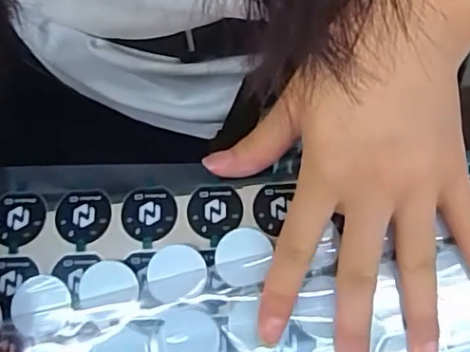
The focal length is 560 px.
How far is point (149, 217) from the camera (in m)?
0.244
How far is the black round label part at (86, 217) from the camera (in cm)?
24.6
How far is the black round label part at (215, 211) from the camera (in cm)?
24.6
